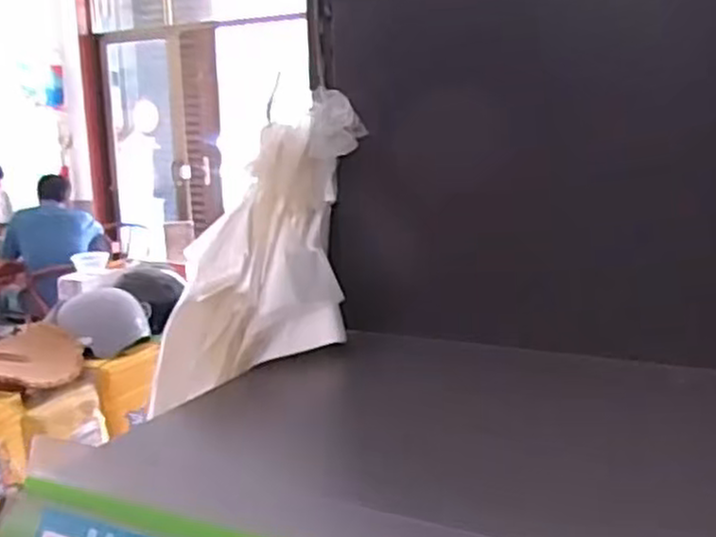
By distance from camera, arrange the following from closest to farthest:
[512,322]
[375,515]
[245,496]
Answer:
[245,496]
[375,515]
[512,322]

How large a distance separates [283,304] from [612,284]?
317 millimetres

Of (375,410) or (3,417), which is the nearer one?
(375,410)

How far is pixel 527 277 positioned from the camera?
0.584 metres

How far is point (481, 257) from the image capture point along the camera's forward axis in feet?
1.904

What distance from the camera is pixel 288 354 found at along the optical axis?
0.419 m

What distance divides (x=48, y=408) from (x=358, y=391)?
4.488 ft

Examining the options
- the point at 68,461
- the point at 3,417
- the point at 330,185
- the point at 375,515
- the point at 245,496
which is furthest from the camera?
the point at 3,417

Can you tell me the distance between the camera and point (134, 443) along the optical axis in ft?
1.085

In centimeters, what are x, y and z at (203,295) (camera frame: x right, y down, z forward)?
(-8.4, 1.5, 40.8)

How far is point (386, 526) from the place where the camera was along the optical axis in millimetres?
430

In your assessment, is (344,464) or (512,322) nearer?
(344,464)

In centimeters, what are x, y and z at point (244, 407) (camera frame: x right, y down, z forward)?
(-6.0, 7.4, 39.8)

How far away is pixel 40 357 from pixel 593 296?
1.474 m

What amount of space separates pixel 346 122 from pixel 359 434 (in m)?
0.188

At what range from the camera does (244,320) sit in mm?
410

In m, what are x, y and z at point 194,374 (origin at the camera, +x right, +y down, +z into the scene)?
(-0.091, 0.059, 0.414)

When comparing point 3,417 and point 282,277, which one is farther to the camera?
point 3,417

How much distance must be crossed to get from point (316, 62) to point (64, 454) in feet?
0.938

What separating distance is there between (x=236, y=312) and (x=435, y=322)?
190 millimetres

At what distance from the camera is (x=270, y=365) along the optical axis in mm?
415

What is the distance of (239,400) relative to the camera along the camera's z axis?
1.302ft

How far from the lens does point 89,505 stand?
9.93 inches
